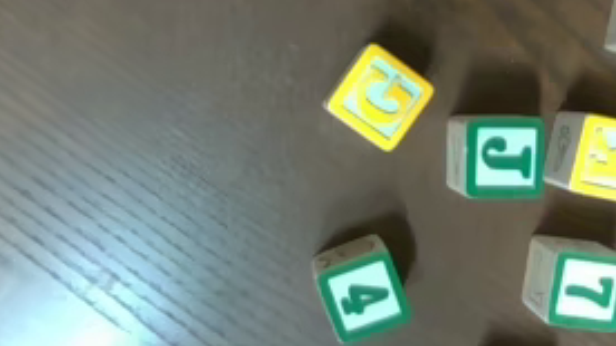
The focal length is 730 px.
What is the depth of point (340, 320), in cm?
27.6
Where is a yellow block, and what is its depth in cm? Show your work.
Position in the image: (380, 97)
Edge pixels: (355, 131), (403, 64)
Size in pixels = sqrt((403 - 355)^2 + (131 - 64)^2) = 82 px
Physical size: about 3.0 cm
Distance = focal length * physical size / size in pixels = 730 * 3.0 / 82 = 26.7 cm
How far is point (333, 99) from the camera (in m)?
0.268
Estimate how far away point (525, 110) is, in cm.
30.1
